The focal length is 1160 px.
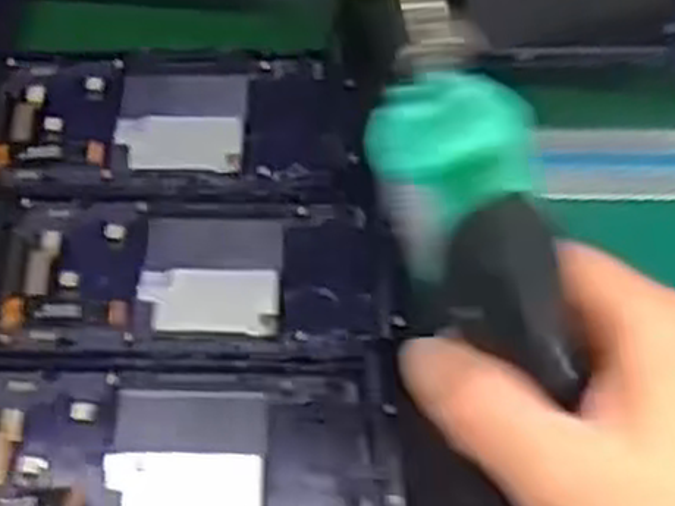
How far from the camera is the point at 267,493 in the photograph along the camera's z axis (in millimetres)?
430

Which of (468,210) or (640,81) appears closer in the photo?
(468,210)

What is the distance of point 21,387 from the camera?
44.6cm

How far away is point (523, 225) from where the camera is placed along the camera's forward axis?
0.30m

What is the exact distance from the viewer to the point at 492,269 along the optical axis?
308mm

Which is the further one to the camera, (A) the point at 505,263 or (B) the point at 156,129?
(B) the point at 156,129

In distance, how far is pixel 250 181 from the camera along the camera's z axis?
50.6 centimetres

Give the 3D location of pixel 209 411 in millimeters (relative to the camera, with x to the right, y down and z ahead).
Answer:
(-49, 61, 446)

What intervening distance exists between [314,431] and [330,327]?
0.05 meters

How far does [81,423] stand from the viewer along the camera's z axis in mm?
438

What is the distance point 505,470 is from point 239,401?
0.16 m

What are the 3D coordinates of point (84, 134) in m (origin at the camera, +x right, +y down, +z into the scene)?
(-0.113, -0.053, 0.515)

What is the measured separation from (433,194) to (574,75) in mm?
277

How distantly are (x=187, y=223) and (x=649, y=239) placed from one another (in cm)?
57.7

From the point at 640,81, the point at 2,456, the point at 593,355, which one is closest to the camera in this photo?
the point at 593,355

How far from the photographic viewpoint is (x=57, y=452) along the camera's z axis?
1.411 feet

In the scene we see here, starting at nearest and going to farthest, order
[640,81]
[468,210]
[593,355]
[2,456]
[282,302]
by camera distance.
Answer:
1. [468,210]
2. [593,355]
3. [2,456]
4. [282,302]
5. [640,81]

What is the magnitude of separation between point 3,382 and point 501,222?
232mm

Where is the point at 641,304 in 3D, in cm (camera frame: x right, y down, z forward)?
(8.3, 1.4, 32.6)

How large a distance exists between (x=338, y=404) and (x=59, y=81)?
20.4cm

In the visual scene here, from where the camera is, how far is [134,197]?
0.50 m

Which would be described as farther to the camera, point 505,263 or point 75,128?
point 75,128

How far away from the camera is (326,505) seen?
0.43 m
